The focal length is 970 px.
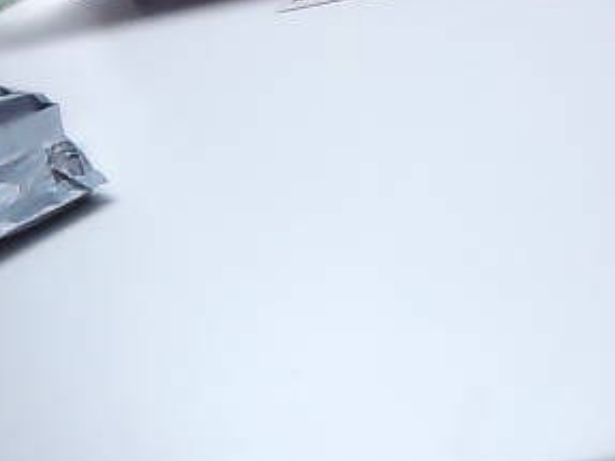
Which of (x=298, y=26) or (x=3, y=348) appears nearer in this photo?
(x=3, y=348)

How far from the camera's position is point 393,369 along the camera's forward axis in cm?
42.7

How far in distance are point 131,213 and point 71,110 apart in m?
0.290

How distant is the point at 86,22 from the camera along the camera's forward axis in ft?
3.934

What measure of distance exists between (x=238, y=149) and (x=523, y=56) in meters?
0.207

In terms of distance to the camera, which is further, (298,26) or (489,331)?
(298,26)

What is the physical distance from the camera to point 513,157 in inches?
21.13

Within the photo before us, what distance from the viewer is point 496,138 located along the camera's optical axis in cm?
56.1

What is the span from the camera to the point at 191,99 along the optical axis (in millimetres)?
827

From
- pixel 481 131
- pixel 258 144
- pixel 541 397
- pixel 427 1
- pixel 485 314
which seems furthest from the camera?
pixel 427 1

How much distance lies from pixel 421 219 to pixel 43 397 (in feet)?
0.741

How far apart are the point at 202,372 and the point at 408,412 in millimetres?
128

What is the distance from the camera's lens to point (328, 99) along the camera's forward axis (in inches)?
27.87

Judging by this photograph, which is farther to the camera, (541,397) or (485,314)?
(485,314)

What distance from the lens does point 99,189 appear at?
74.0 centimetres

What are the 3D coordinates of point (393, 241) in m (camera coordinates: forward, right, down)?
(0.515, 0.045, 0.006)

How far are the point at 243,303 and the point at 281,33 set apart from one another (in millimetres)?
409

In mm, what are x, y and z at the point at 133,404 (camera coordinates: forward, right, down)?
(488, -87, 87)

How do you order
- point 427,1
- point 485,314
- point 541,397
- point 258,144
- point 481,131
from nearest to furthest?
1. point 541,397
2. point 485,314
3. point 481,131
4. point 258,144
5. point 427,1

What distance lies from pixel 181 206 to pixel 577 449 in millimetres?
376

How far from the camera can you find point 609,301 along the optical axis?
15.92 inches

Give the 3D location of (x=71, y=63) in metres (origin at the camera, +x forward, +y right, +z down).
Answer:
(1.070, -0.252, -0.178)

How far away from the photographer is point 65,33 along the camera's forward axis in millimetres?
1189
